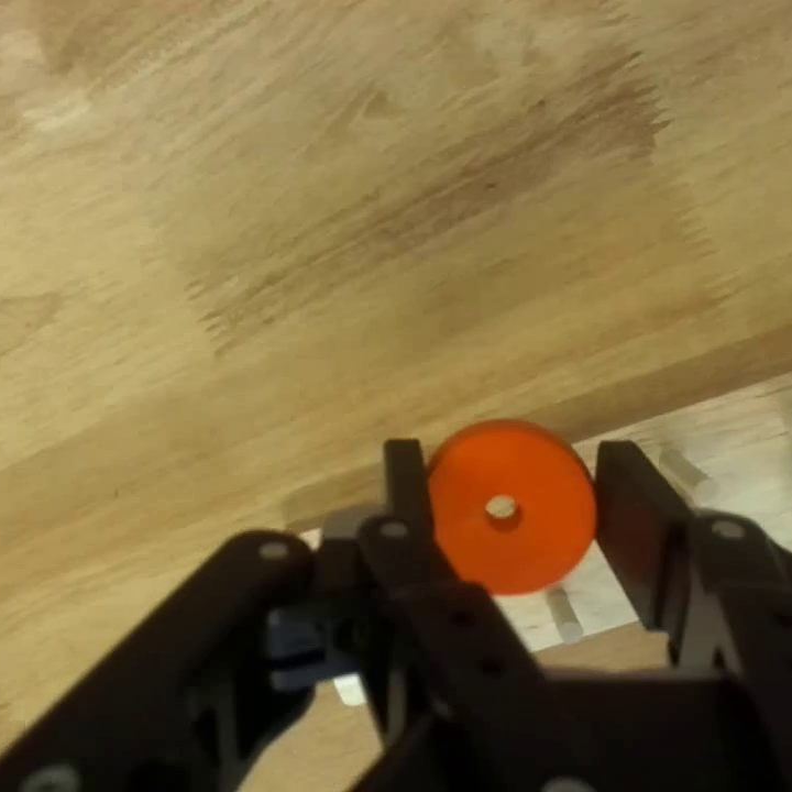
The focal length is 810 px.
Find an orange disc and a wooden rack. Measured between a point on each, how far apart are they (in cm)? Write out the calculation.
Orange disc: pixel (535, 473), depth ~ 16.3 cm
Wooden rack: pixel (757, 440), depth ~ 22.1 cm
Offset in the image plane ~ 7.3 cm
Depth offset = 22.1 - 16.3 = 5.8 cm
Distance = sqrt(offset in the image plane**2 + depth offset**2) = sqrt(7.3**2 + 5.8**2) = 9.3 cm
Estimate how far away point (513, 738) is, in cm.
7.5
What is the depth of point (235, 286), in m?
0.23
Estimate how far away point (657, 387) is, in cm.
22.4
